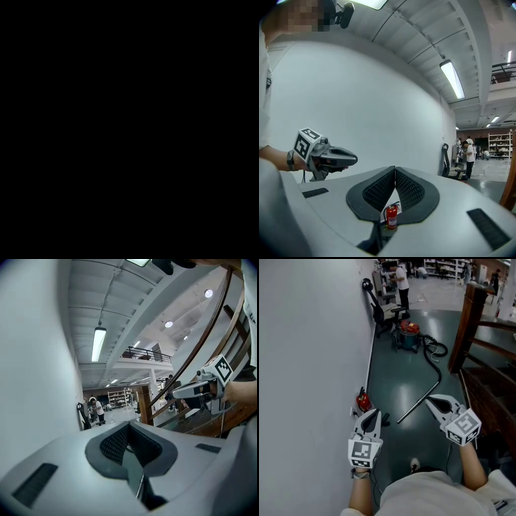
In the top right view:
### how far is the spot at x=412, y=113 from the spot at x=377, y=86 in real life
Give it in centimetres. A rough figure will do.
60 cm

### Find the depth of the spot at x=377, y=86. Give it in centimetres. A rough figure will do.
77 cm

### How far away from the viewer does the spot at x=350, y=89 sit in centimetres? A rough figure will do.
62 cm

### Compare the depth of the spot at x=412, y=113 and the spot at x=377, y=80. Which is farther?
The spot at x=412, y=113

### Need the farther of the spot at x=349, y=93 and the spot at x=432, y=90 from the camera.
The spot at x=432, y=90

